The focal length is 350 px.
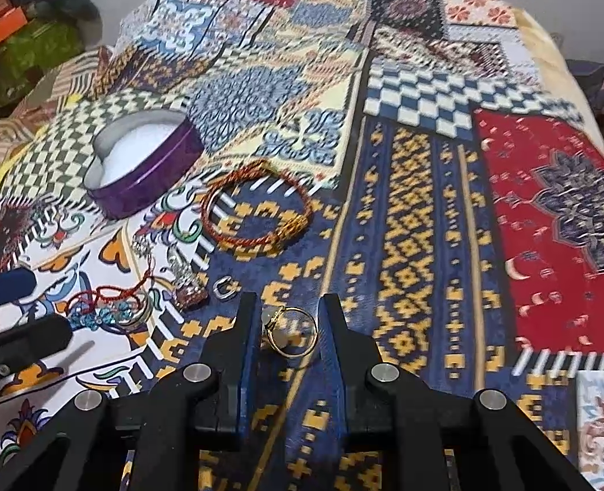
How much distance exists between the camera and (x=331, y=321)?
0.346ft

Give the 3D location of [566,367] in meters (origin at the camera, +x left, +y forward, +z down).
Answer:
(-0.117, 0.118, 0.056)

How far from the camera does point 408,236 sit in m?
0.172

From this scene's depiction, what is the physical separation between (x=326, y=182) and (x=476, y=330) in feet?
0.370

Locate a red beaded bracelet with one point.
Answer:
(254, 208)

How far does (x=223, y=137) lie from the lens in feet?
0.920

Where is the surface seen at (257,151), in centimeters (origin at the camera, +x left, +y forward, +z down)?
(2.8, 21.5, -5.8)

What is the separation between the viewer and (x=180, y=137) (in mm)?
249

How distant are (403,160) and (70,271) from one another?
8.61 inches

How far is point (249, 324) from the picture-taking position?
100 millimetres

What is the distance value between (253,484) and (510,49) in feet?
1.963

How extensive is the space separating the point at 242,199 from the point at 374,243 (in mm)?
77

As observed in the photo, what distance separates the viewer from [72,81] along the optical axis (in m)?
0.828

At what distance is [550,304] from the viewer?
0.138 meters

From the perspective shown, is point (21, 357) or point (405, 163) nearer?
point (21, 357)

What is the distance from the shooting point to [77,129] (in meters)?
0.324

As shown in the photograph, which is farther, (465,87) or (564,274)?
(465,87)

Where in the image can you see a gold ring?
(289, 330)

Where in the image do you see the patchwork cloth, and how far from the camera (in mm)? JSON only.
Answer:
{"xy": [416, 206], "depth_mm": 187}

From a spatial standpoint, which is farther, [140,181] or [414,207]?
[140,181]
